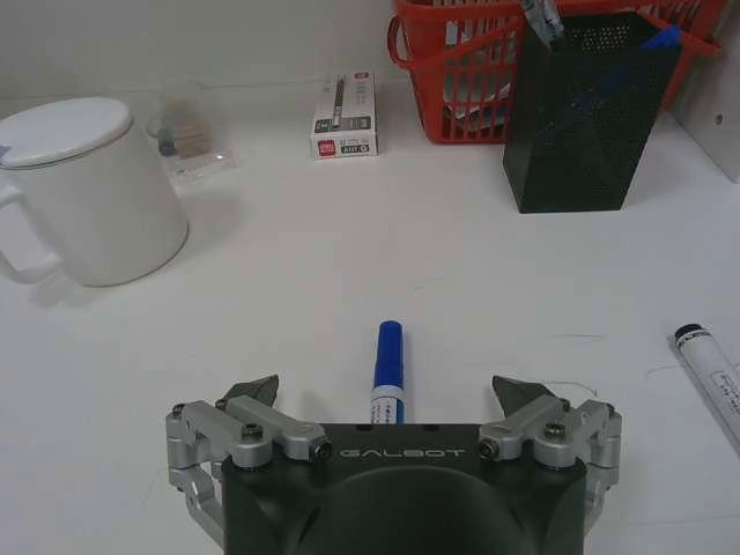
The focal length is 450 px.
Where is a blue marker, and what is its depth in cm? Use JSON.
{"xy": [390, 362], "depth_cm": 22.4}
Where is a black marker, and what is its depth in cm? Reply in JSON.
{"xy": [711, 372], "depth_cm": 21.1}
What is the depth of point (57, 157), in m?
0.24
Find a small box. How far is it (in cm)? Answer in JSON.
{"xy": [345, 116], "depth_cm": 41.1}
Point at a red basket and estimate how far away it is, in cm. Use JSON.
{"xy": [463, 52], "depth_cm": 32.2}
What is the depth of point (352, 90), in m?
0.45
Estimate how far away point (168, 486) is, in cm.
20.5
